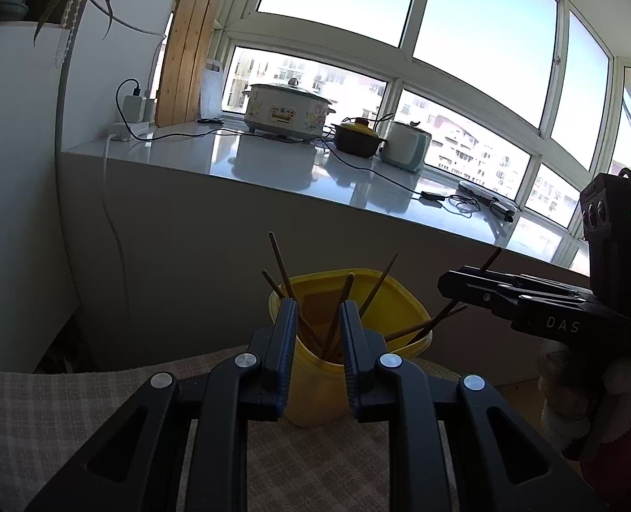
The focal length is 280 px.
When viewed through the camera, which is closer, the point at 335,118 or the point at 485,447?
the point at 485,447

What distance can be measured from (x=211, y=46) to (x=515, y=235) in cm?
112.9

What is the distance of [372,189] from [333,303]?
0.252 metres

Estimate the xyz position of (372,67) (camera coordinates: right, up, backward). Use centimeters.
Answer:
(21.5, 70.5, -85.0)

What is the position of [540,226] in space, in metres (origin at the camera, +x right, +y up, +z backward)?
(0.986, 0.111, -0.908)

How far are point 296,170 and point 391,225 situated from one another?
0.615ft

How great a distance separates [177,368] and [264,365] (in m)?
0.266

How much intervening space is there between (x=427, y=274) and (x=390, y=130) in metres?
0.646

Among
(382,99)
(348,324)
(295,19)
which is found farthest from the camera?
(382,99)

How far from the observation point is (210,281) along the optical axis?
385mm

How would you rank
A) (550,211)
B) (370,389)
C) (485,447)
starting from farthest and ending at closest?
(550,211) > (370,389) > (485,447)

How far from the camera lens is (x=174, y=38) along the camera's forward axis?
44.0 cm

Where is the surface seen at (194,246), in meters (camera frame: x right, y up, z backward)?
(-0.168, 0.012, -0.357)

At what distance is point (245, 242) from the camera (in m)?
0.360

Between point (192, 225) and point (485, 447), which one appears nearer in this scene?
point (485, 447)

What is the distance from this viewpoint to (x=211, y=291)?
39.4cm

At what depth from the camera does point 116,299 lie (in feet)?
1.298

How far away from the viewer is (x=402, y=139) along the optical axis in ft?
2.676

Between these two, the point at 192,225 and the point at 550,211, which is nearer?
the point at 192,225

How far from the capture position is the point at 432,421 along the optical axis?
0.177 feet

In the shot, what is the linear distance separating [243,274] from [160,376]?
321 millimetres

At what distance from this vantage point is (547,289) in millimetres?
159

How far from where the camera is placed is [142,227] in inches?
13.32
